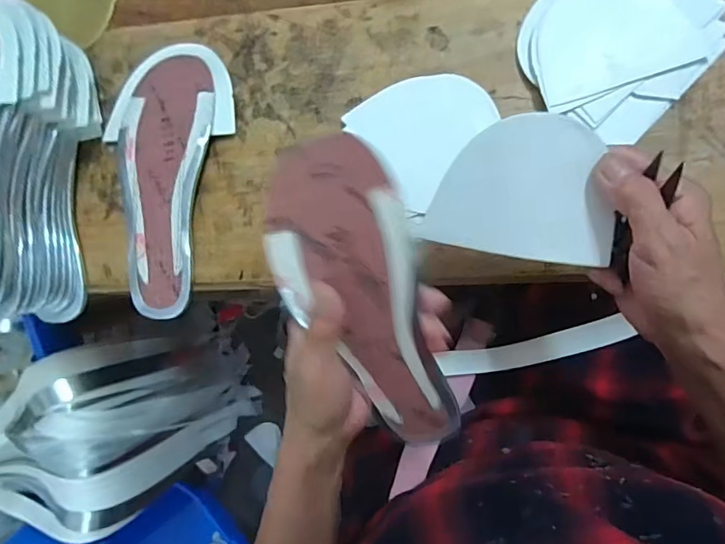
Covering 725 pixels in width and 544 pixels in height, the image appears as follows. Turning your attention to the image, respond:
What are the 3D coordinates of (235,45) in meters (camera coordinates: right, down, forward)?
(-0.110, -0.197, 0.449)

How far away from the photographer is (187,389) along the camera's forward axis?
2.306ft

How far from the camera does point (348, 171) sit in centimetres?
25.7

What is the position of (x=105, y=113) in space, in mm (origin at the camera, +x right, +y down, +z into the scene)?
(-232, -142, 465)

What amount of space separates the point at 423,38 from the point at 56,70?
0.294 metres

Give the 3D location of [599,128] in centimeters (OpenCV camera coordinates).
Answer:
(18.4, -11.0, 37.5)

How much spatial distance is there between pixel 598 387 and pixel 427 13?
1.208 feet

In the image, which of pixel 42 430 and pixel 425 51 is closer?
pixel 425 51

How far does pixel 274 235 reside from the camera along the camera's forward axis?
27.6cm

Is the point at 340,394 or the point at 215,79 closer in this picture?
the point at 340,394

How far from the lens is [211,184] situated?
442 mm

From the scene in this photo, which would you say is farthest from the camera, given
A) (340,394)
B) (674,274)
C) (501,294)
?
(501,294)

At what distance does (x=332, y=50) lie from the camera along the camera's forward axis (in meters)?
0.431

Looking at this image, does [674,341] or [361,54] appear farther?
[361,54]

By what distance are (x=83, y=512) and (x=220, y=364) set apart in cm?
29.8

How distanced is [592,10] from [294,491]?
41.7 cm

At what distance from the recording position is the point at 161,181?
1.433 feet

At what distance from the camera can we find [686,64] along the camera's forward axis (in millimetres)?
367

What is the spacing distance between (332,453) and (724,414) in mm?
247

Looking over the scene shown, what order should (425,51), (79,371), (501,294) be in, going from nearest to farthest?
1. (425,51)
2. (501,294)
3. (79,371)

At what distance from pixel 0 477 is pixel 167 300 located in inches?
16.74

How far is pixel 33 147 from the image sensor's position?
416 mm

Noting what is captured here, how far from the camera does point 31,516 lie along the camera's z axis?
24.19 inches
